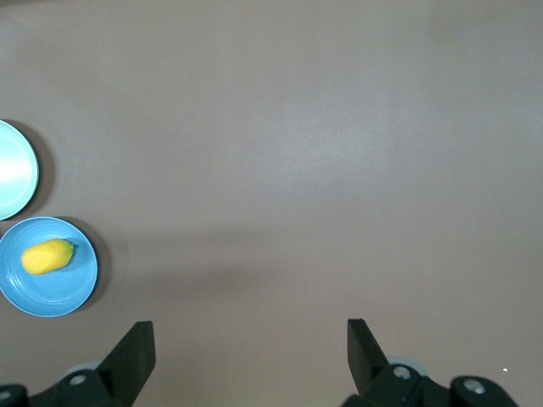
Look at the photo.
How wide must the gripper open to fit around the lemon? A rough figure will do.

Approx. 6 centimeters.

If you measured straight from the blue plate located at (62, 292) to the lemon located at (46, 255) with a ruler, what would you get? A rough figure will do.

Approx. 11 centimeters.

